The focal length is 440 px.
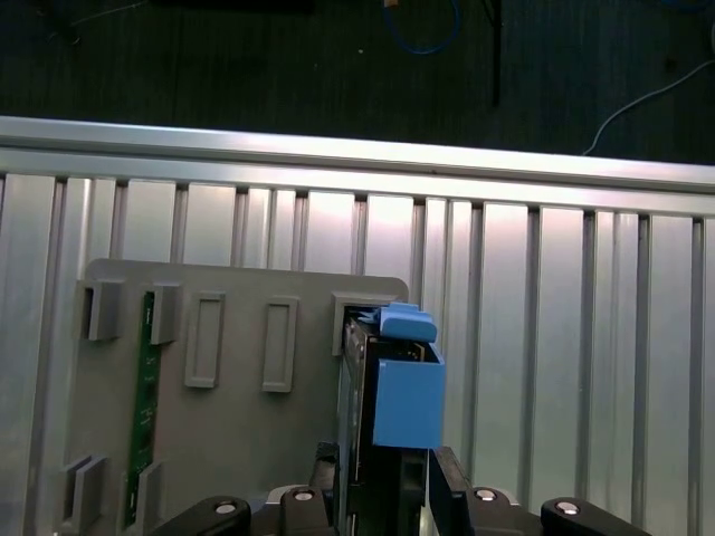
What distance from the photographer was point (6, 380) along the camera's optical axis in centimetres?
27.7

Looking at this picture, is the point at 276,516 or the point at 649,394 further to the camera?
the point at 649,394

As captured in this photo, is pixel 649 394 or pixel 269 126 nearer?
pixel 649 394

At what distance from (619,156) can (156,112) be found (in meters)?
1.209

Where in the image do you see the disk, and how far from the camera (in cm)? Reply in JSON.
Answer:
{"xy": [408, 403], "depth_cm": 13.0}

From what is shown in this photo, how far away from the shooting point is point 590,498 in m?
0.295

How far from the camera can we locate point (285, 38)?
3.711 ft

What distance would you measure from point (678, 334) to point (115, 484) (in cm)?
38.3

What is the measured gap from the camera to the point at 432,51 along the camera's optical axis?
3.769 ft

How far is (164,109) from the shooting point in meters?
1.107

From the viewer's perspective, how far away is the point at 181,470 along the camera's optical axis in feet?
0.898

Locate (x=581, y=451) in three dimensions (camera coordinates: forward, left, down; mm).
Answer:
(297, -152, 121)

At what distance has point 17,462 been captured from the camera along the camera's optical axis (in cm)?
27.6

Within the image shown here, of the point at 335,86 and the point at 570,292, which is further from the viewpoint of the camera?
the point at 335,86

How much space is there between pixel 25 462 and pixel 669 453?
1.392 ft

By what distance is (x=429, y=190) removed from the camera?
0.972 ft

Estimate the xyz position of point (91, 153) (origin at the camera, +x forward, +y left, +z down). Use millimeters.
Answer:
(285, 174, -78)

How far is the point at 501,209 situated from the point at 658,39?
129.2cm
